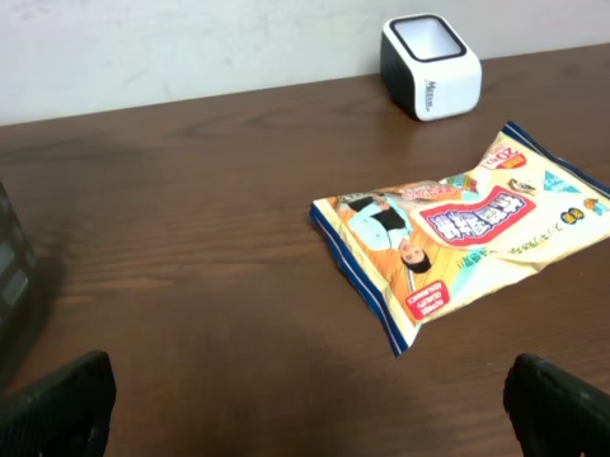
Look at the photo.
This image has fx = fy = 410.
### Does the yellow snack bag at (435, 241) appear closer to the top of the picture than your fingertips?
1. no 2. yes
2

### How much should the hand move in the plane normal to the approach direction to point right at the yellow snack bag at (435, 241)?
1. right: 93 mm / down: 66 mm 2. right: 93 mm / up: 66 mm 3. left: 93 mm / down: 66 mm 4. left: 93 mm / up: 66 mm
1

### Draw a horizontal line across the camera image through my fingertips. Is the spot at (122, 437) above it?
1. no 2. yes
1

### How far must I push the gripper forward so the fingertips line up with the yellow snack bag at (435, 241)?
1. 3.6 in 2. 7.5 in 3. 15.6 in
2

